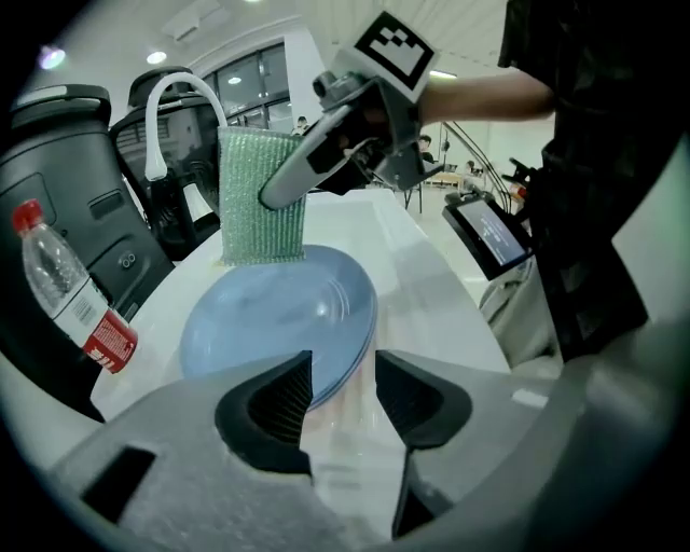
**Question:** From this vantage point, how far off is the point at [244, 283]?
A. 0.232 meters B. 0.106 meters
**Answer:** A

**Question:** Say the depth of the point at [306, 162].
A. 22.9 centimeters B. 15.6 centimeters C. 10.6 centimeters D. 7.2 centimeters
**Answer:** C

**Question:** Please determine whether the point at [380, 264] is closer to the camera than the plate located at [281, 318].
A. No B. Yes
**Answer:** A

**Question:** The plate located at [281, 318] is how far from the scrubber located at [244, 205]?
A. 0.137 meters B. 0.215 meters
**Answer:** A

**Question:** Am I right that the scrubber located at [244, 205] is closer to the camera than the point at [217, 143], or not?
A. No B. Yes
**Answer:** B

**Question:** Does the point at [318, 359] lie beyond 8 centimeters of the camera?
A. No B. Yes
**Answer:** B

